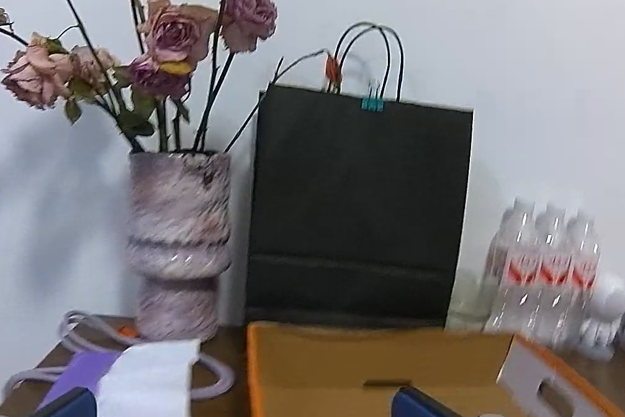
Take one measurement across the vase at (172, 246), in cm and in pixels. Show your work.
Real span ≈ 12.4 cm
Opposite edges: (127, 246), (228, 246)
Span in the image = 228 - 127 = 101 px
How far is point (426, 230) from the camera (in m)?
0.53
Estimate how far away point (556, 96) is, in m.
0.57
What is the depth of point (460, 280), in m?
0.65
